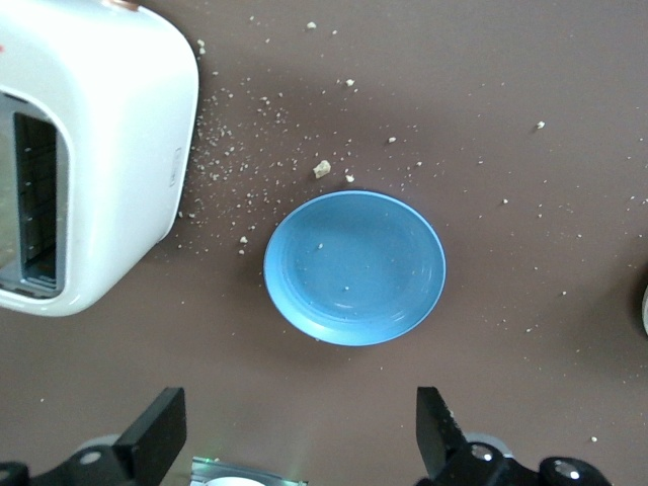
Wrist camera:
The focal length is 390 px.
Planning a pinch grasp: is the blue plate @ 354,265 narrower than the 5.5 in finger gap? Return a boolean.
False
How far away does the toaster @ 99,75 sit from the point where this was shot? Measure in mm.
226 mm
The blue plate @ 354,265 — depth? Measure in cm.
44.5 cm
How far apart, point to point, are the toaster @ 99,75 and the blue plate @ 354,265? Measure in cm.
29.9 cm
